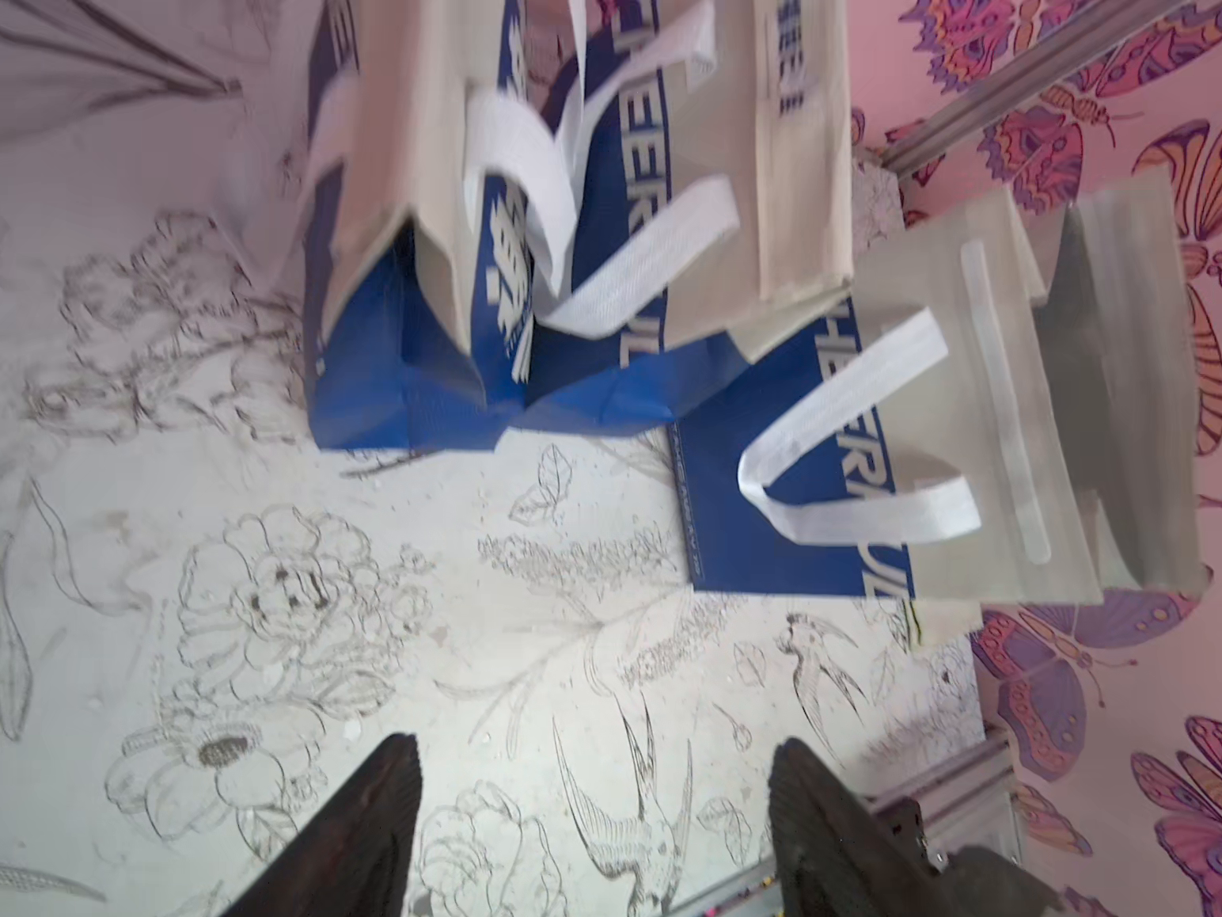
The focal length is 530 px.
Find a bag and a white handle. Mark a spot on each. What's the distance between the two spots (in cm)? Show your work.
Bag: at (990, 427), depth ≈ 27.4 cm
White handle: at (921, 516), depth ≈ 28.7 cm
Gap across the image ≈ 5.2 cm
Depth gap = 28.7 − 27.4 = 1.3 cm
Distance = √(gap across the image² + depth gap²) = √(5.2² + 1.3²) = 5.4 cm
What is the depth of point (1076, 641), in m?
0.608
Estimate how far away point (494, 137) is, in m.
0.160
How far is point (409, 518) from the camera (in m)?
0.366
